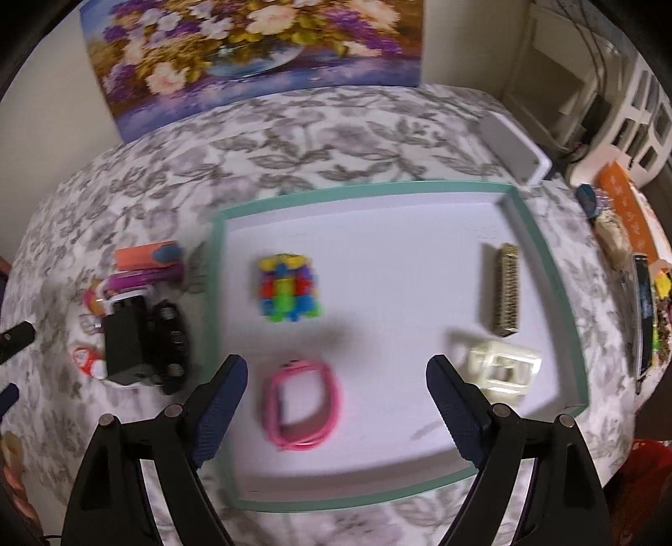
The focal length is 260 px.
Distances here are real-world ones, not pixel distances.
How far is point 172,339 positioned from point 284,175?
0.188 meters

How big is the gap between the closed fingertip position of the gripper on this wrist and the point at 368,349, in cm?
5.4

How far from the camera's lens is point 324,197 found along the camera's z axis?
205 millimetres

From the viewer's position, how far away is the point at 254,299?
0.195m

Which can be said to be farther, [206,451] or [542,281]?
[542,281]

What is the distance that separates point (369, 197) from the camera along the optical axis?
211 mm

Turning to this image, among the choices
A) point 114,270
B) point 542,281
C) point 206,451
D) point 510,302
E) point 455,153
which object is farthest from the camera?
point 455,153

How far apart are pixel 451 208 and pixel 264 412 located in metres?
0.239

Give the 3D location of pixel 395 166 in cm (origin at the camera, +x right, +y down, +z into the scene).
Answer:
(6.5, -13.1, 24.9)

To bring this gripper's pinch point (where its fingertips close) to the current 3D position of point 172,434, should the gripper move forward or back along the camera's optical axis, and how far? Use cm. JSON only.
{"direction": "back", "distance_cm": 7.2}

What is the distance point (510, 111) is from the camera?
36.9 cm

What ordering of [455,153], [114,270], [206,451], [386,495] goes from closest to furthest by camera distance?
[206,451], [386,495], [114,270], [455,153]

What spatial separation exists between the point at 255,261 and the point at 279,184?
0.089 metres

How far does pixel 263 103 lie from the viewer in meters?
0.319

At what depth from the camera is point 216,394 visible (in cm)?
7.9

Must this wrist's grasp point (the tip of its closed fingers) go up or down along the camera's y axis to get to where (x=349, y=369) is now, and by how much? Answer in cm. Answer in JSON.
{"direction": "down", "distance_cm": 1.9}

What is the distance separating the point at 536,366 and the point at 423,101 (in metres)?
0.394

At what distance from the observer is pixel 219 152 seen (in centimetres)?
26.6

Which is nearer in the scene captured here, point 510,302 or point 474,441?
point 474,441

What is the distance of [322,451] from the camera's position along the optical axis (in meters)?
0.152

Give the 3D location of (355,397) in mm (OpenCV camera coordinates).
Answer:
(14, 75, 166)

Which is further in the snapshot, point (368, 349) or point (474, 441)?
point (368, 349)

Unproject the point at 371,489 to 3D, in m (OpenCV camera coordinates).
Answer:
(0.025, 0.140, 0.139)

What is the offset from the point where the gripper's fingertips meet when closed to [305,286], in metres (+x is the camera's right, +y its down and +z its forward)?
(-0.020, -0.038, 0.036)

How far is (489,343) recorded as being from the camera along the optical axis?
0.146 m

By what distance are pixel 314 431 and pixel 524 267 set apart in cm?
23.1

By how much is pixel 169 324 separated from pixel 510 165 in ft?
1.331
